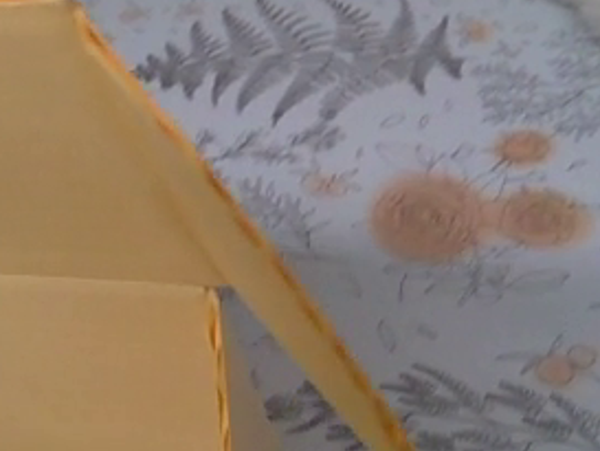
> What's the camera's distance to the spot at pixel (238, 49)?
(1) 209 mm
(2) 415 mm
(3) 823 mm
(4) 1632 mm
2
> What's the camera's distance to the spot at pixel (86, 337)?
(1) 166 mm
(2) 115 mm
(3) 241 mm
2
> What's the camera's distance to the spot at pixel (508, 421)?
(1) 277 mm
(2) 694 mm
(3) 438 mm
1
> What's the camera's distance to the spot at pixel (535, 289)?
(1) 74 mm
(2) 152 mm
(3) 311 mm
3
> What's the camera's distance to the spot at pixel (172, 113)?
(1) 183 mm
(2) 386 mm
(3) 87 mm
2
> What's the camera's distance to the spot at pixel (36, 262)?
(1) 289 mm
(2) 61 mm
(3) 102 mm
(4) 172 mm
3
